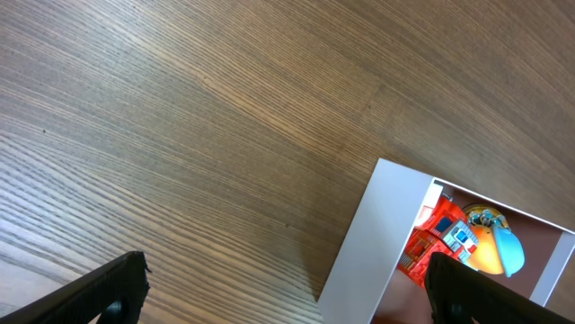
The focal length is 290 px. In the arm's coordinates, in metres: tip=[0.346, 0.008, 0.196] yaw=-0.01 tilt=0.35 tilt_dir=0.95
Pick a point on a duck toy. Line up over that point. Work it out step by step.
Duck toy: at (490, 247)
Where the gripper would land: (245, 160)
Error right in the picture ≈ 0.235 m
Error up in the picture ≈ -0.082 m
Picture right, in the arm's axes = (cos(yaw), sin(yaw)) = (cos(-0.01), sin(-0.01)) = (1.000, -0.010)
Picture up, in the arm's axes = (-sin(yaw), cos(yaw)) = (0.010, 1.000)
Move = error right × picture right + error up × picture up = 0.235 × (1.000, -0.010) + (-0.082) × (0.010, 1.000) = (0.234, -0.084) m
New position = tip + move = (0.346, 0.008) + (0.234, -0.084) = (0.580, -0.076) m
Distance to move = √(0.234² + (-0.084)²) = 0.249 m
Already lined up (within 0.02 m)? 0.249 ≥ 0.02, so no
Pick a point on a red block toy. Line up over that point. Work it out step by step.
Red block toy: at (441, 243)
Where the gripper would land: (245, 160)
Error right in the picture ≈ 0.183 m
Error up in the picture ≈ -0.074 m
Picture right, in the arm's axes = (cos(yaw), sin(yaw)) = (cos(-0.01), sin(-0.01)) = (1.000, -0.010)
Picture up, in the arm's axes = (-sin(yaw), cos(yaw)) = (0.010, 1.000)
Move = error right × picture right + error up × picture up = 0.183 × (1.000, -0.010) + (-0.074) × (0.010, 1.000) = (0.182, -0.076) m
New position = tip + move = (0.346, 0.008) + (0.182, -0.076) = (0.528, -0.068) m
Distance to move = √(0.182² + (-0.076)²) = 0.197 m
Already lined up (within 0.02 m)? 0.197 ≥ 0.02, so no
